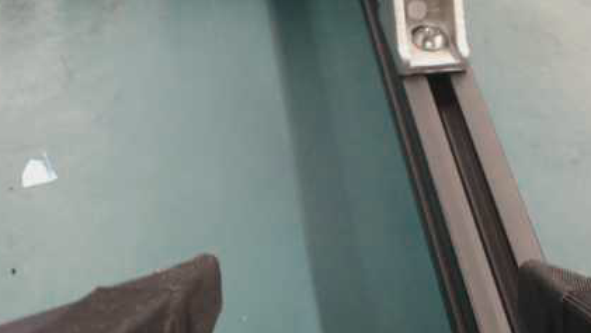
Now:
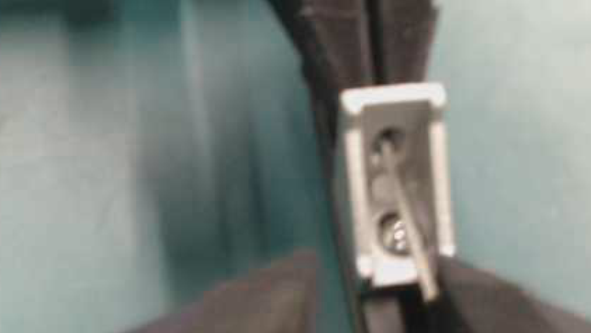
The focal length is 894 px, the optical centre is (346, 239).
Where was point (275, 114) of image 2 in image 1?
[325, 3]
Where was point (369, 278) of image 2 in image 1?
[408, 61]
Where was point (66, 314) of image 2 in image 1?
[174, 126]
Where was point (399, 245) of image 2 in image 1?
[427, 43]
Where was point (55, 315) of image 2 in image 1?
[166, 127]
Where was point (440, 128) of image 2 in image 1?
out of view
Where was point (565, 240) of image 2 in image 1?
[553, 87]
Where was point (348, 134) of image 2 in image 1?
out of view
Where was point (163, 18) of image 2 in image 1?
out of view
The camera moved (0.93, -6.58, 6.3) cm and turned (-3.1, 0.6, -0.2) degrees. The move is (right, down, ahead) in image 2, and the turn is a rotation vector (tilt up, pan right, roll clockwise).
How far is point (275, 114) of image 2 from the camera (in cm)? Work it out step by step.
In image 1: (325, 3)
Lens distortion: small
Without the rotation = (325, 3) rotated by (3.1, -0.6, 0.2) degrees = (316, -50)
Disparity in y = -50 - 114 = -164 px
Pixels from centre = -50 - 239 = -289 px
Depth = (focal length × move down - pixels from centre × move ahead) / disparity = (894 × (-6.58) - (-289) × 6.3) / (-164) = (-5882.52 - (-1820.7)) / (-164) = -4061.82 / (-164) = 24.8 cm
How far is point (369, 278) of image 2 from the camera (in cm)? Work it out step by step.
In image 1: (408, 61)
Lens distortion: small
Without the rotation = (408, 61) rotated by (3.1, -0.6, 0.2) degrees = (400, 10)
Disparity in y = 10 - 278 = -268 px
Pixels from centre = 10 - 239 = -229 px
Depth = (focal length × move down - pixels from centre × move ahead) / disparity = (894 × (-6.58) - (-229) × 6.3) / (-268) = (-5882.52 - (-1442.7)) / (-268) = -4439.82 / (-268) = 16.6 cm
